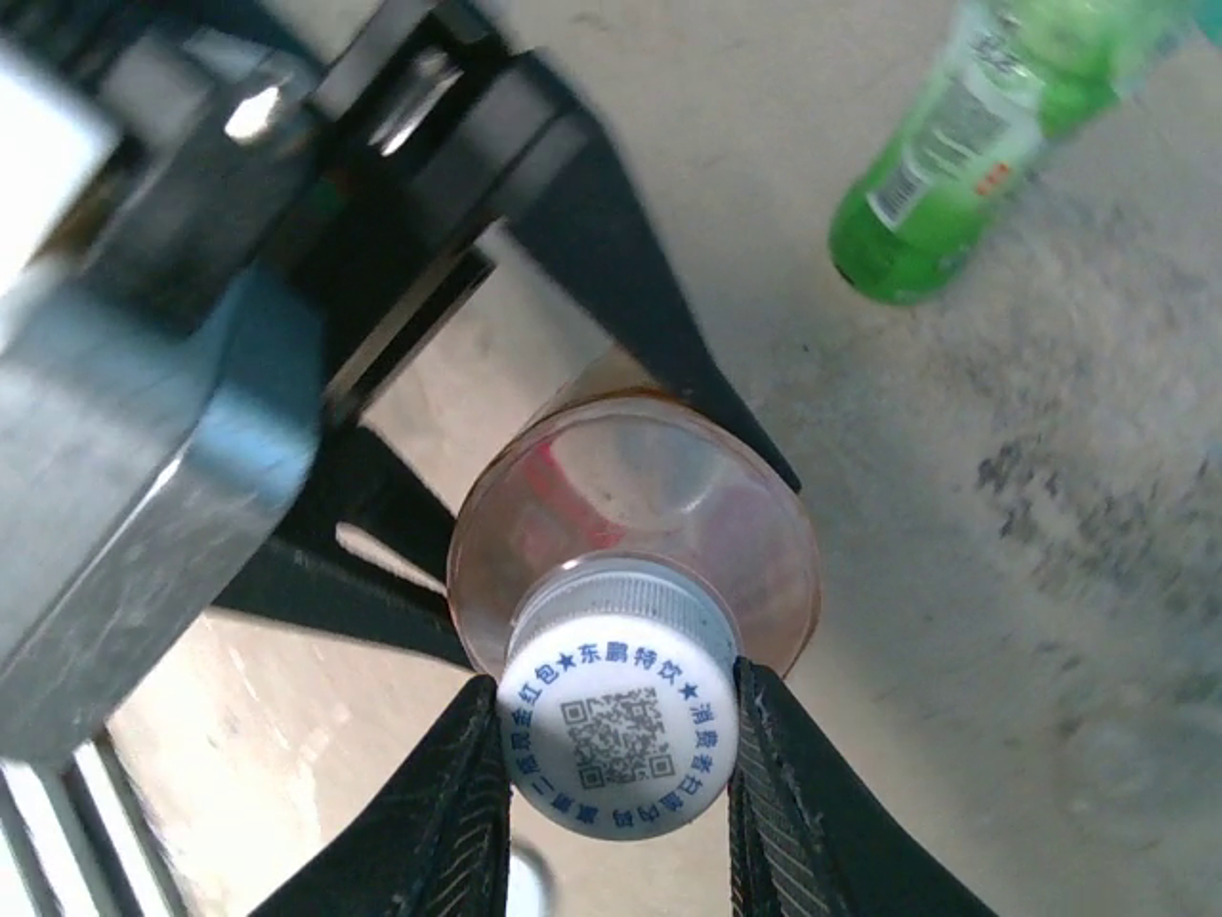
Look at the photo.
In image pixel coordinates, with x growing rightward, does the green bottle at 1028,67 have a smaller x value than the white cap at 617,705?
no

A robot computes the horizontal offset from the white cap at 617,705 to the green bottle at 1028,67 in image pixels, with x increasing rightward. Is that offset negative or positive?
positive

